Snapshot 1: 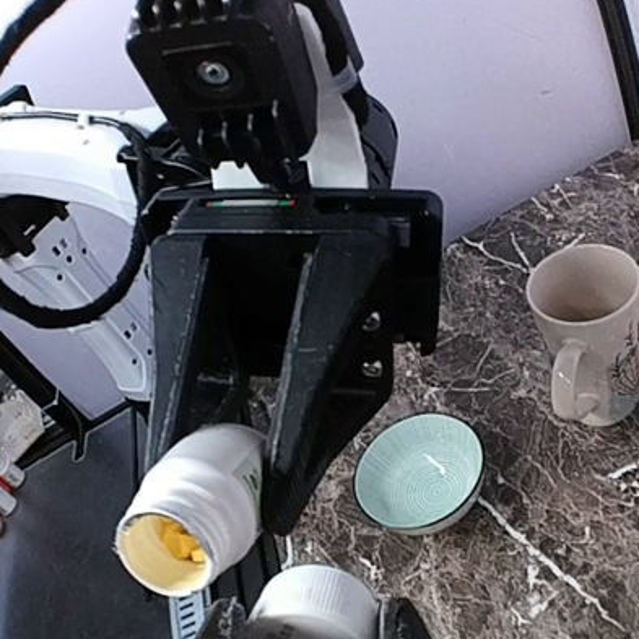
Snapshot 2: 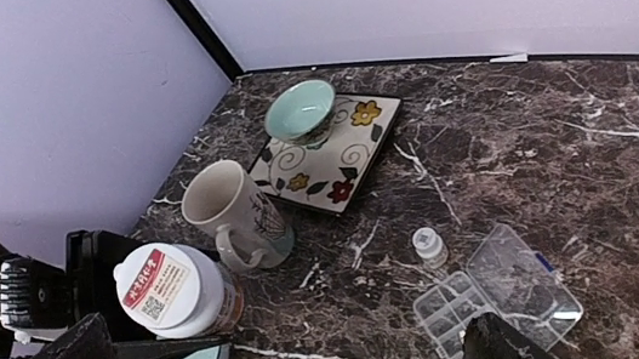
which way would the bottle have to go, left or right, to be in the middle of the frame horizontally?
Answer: left
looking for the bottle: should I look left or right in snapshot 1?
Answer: left
